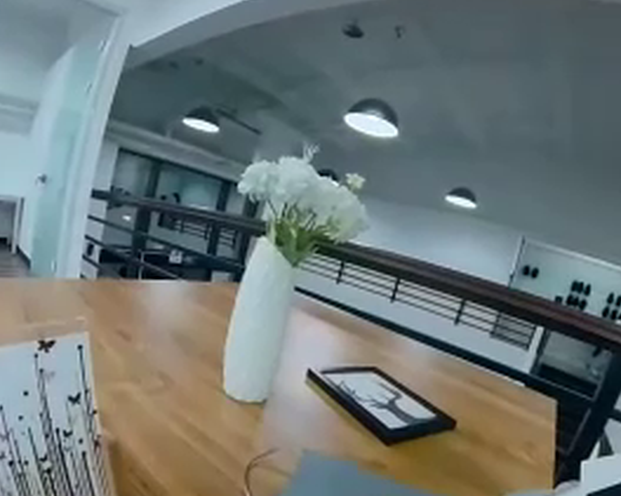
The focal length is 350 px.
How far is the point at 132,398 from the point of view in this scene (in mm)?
367

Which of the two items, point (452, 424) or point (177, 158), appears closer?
point (452, 424)

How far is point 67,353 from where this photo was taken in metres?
0.202

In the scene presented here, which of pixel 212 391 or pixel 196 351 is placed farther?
pixel 196 351

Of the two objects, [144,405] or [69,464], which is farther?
[144,405]

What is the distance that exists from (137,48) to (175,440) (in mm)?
3527

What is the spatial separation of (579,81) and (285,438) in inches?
155.92

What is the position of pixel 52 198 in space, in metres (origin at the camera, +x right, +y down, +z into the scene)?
(-2.299, -0.540, 2.980)

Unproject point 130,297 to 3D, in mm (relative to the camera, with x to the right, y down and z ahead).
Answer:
(-399, 95, 756)

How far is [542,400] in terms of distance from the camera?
2.275 feet

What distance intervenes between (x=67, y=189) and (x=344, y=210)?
316.0cm

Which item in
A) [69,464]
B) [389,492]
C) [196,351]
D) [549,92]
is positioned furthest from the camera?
[549,92]

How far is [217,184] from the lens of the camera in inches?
241.85

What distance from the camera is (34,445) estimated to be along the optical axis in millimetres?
168

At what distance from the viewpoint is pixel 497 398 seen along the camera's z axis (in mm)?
643

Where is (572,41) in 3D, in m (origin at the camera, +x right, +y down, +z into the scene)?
(2.084, -1.891, 2.465)

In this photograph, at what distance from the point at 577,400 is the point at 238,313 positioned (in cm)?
97.9

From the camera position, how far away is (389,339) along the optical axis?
3.067 feet

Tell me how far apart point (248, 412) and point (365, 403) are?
0.177 meters

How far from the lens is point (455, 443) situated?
417 mm

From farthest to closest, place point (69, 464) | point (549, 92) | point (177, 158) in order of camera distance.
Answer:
point (177, 158) > point (549, 92) > point (69, 464)

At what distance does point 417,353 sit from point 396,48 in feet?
11.953

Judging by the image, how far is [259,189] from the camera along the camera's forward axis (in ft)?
1.210
